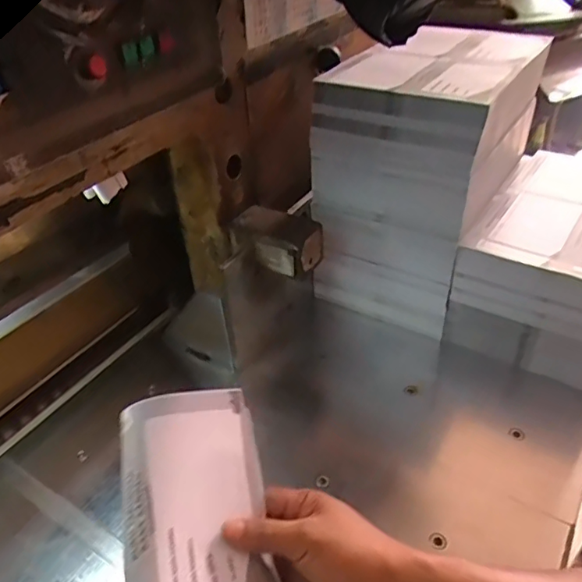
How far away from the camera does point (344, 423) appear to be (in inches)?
37.09

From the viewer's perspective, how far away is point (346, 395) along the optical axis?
917 mm

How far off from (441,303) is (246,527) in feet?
1.49

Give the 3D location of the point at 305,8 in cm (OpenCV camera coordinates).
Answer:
(1.9, -37.4, 69.7)

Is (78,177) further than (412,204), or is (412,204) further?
(412,204)

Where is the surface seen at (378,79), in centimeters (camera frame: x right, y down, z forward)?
(12.3, -29.6, 74.1)

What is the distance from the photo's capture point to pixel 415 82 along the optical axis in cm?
60.2

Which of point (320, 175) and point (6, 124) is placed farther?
point (320, 175)

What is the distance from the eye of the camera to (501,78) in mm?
684

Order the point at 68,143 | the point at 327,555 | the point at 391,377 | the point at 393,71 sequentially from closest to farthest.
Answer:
the point at 327,555 → the point at 68,143 → the point at 393,71 → the point at 391,377

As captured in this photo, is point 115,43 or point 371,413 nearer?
point 115,43

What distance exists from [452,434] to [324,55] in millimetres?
625

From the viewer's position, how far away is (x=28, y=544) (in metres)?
0.55

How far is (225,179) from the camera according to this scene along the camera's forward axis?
2.142 feet

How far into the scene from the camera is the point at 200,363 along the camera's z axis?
768 millimetres

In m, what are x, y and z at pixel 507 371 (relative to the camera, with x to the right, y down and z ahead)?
(0.296, 0.110, 0.722)

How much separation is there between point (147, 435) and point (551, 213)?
688 mm

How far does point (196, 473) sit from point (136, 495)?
0.04 m

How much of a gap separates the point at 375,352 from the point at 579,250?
1.061ft

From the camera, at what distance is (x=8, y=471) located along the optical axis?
0.62 m

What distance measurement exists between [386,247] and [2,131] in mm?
497

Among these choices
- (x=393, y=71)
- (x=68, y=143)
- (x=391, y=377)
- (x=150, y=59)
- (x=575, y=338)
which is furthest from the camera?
(x=391, y=377)

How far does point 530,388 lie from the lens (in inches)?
28.36
